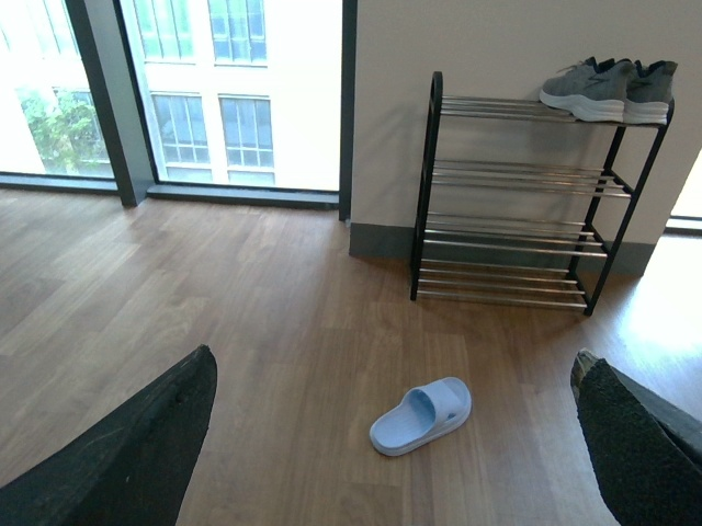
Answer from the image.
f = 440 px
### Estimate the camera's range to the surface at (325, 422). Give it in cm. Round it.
78

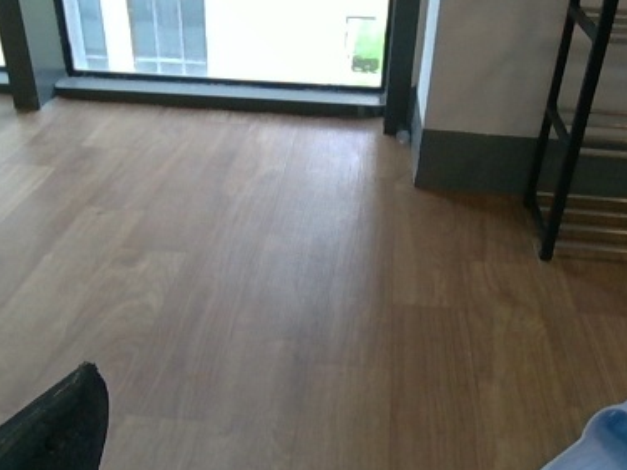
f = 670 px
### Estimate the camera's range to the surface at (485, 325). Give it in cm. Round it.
92

